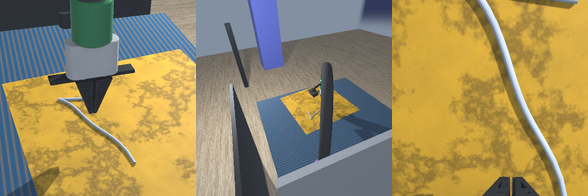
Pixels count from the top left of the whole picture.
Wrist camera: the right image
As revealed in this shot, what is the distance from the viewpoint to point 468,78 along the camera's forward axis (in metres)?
0.18

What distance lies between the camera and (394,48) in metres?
0.18

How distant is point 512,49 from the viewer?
0.17 m

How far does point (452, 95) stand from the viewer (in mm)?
180

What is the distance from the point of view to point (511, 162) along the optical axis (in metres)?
0.19

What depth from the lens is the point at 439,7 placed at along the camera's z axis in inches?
6.56

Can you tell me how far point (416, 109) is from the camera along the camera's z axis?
7.30 inches

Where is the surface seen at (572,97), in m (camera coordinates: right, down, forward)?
(0.062, 0.000, 0.171)

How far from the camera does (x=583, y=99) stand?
6.73 inches

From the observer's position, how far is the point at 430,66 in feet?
0.58

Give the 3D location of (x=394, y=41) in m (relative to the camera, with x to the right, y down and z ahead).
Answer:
(-0.067, -0.039, 0.175)
